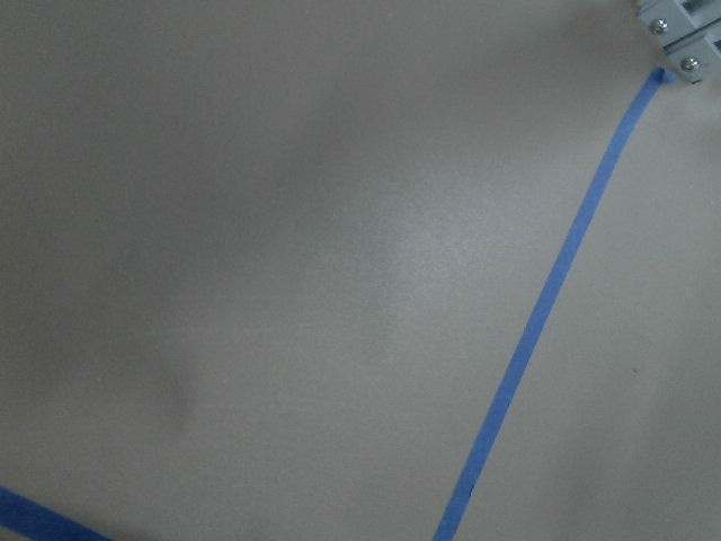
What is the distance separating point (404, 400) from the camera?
232 millimetres

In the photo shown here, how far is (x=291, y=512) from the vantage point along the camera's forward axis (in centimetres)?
20.6

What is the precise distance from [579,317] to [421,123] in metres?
0.132

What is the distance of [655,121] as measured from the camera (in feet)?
1.047

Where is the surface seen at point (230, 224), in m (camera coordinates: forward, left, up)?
(0.208, 0.052, 0.019)

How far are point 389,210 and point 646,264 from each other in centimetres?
16.9

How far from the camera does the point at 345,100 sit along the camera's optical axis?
0.235 meters

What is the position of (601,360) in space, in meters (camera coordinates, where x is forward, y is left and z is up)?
(0.283, -0.130, -0.047)

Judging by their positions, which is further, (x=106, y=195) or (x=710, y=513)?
(x=710, y=513)

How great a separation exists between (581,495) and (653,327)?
0.346 ft

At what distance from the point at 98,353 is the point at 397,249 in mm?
128

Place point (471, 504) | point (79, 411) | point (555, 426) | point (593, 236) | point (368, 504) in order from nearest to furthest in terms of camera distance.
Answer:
point (79, 411)
point (368, 504)
point (471, 504)
point (555, 426)
point (593, 236)

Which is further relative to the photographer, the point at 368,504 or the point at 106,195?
the point at 368,504

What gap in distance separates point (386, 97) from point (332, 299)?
0.098 m

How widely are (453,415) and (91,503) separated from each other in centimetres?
14.9

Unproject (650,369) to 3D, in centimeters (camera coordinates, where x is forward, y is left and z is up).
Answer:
(29.8, -16.6, -5.5)

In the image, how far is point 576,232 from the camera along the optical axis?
284 mm

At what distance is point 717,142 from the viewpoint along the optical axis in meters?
0.343

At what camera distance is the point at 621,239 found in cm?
29.8

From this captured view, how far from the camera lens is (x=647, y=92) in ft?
1.044

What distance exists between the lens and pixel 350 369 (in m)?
0.223

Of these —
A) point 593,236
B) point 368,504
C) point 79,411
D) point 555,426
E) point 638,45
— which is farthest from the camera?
point 638,45

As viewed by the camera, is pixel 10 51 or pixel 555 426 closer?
pixel 10 51
